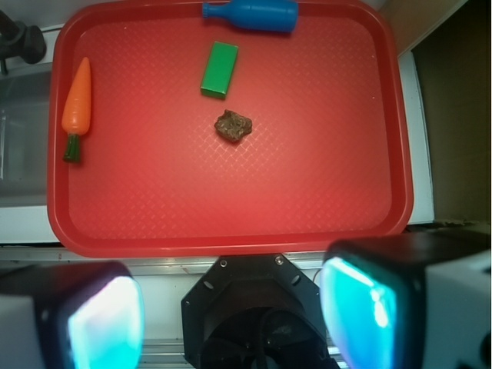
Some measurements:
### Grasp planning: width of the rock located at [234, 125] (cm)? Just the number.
3.6

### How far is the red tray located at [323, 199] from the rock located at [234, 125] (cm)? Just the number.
12.0

